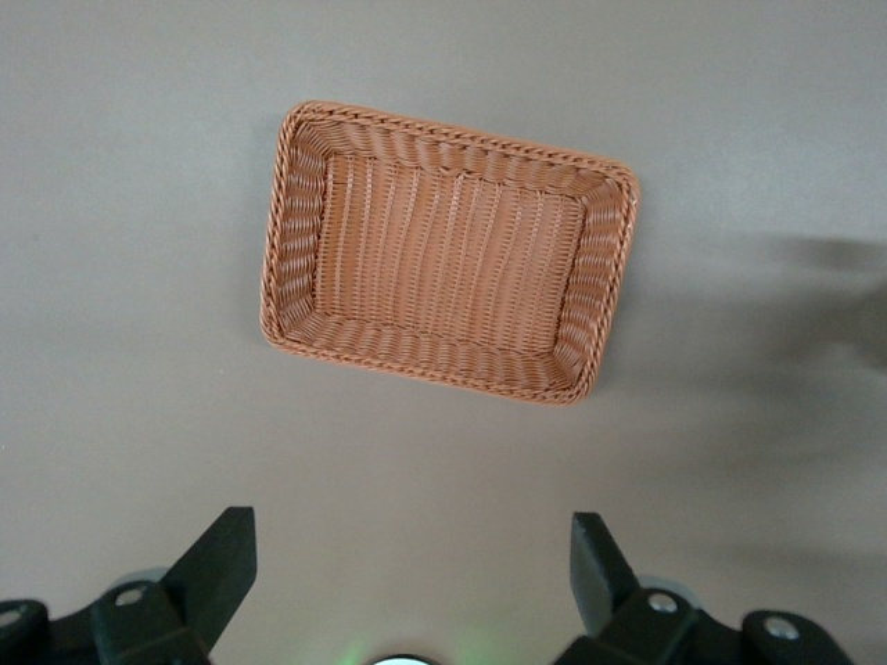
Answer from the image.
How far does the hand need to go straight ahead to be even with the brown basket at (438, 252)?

approx. 424 millimeters

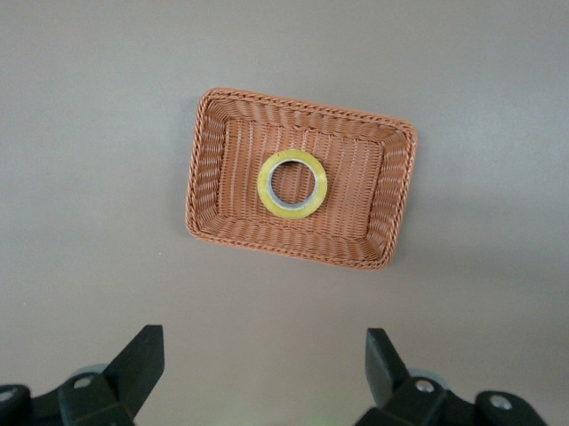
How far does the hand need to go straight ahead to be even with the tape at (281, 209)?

approx. 428 millimeters

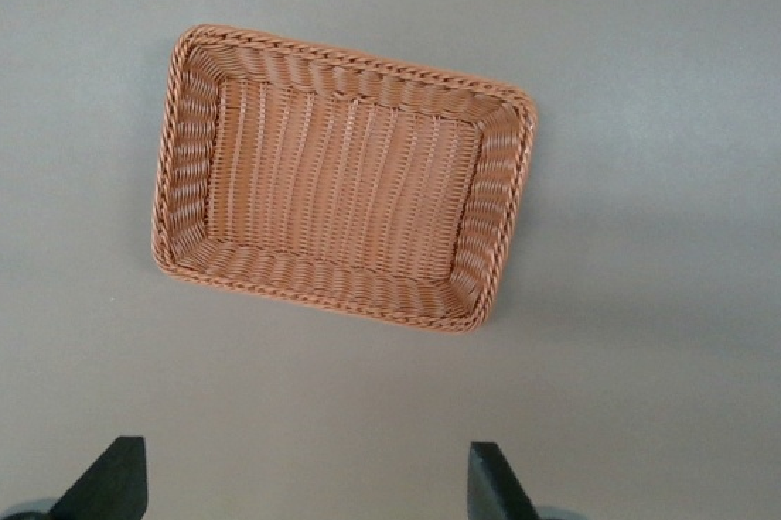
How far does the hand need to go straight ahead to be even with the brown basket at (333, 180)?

approx. 428 millimeters

